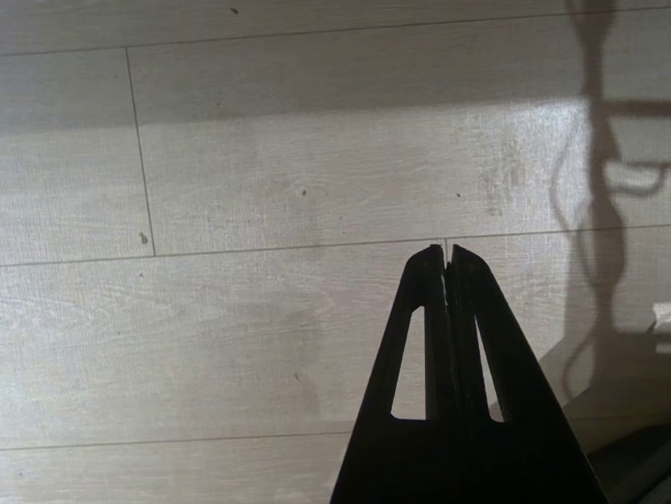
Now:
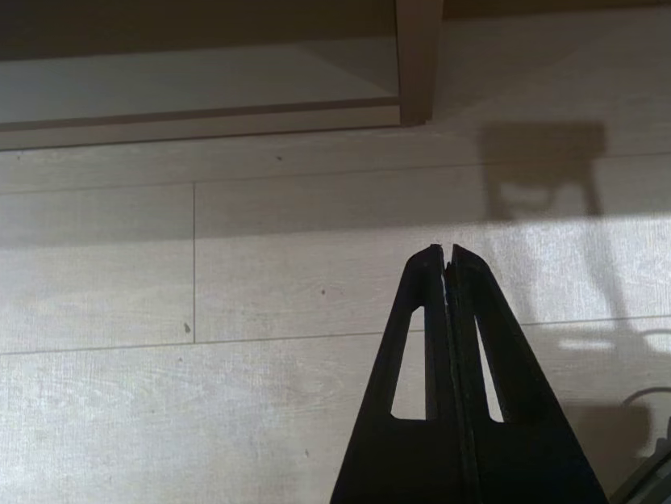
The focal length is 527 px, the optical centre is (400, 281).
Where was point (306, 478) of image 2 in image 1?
[297, 402]
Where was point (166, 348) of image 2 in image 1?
[122, 262]
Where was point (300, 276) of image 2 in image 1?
[274, 173]
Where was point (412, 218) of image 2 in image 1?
[414, 95]
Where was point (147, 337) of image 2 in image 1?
[97, 249]
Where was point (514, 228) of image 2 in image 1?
[544, 108]
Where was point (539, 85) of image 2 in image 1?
out of view
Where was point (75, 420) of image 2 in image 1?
[32, 343]
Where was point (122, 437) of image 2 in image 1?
[88, 360]
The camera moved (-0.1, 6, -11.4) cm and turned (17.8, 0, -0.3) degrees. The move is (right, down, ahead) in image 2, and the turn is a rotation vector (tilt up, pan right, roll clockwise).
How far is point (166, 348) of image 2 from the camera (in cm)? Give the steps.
Same point in image 1: (122, 262)
Lens distortion: small
With the camera's turn undone = (122, 262) rotated by (-17.8, 0, 0.3) degrees = (111, 428)
Parallax in y = 428 - 348 = 80 px
Pixels from centre = 428 - 281 = 147 px
Depth = (focal length * move down - pixels from centre * move ahead) / parallax = (527 * 6 - 147 * (-11.4)) / 80 = (3162 - (-1675.8)) / 80 = 4837.8 / 80 = 60.5 cm
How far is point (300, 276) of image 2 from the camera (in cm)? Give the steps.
Same point in image 1: (274, 173)
Lens distortion: small
With the camera's turn undone = (274, 173) rotated by (-17.8, 0, 0.3) degrees = (276, 338)
Parallax in y = 338 - 276 = 62 px
Pixels from centre = 338 - 281 = 57 px
Depth = (focal length * move down - pixels from centre * move ahead) / parallax = (527 * 6 - 57 * (-11.4)) / 62 = (3162 - (-649.8)) / 62 = 3811.8 / 62 = 61.5 cm
